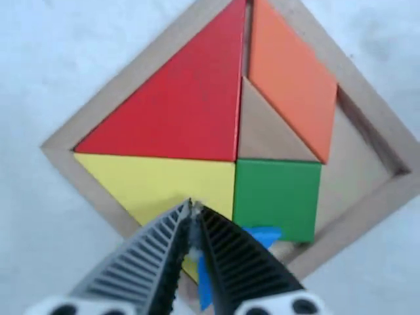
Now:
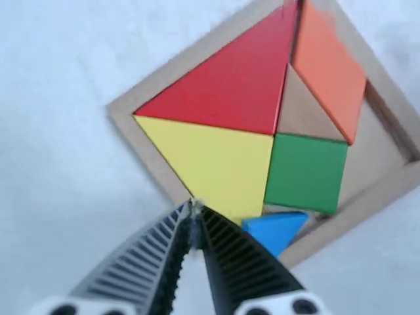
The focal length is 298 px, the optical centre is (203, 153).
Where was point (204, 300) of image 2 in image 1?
out of view
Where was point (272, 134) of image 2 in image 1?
[232, 161]
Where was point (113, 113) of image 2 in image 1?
[50, 152]
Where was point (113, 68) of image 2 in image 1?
[45, 98]
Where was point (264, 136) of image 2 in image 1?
[224, 163]
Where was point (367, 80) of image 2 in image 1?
[338, 87]
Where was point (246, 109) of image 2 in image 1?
[200, 134]
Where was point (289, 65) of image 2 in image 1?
[245, 79]
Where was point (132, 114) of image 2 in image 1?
[72, 151]
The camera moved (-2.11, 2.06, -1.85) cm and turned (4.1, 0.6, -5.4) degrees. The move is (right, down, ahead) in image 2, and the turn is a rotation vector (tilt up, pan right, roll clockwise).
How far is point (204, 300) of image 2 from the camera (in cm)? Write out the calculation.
In image 1: out of view, so can't triangulate
Estimated depth ≈ 15.2 cm
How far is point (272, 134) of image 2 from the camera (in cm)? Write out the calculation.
In image 1: (232, 161)
Lens distortion: small
With the camera's turn undone = (232, 161) rotated by (-4.1, -0.6, 5.4) degrees = (227, 185)
Parallax in y = 185 − 134 = 51 px
Pixels from centre = 185 − 153 = 32 px
Depth = (focal length × move down − pixels from centre × move ahead) ÷ parallax = (298 × 2.06 − 32 × (-1.85)) ÷ 51 = (613.88 − (-59.2)) ÷ 51 = 673.08 ÷ 51 = 13.2 cm
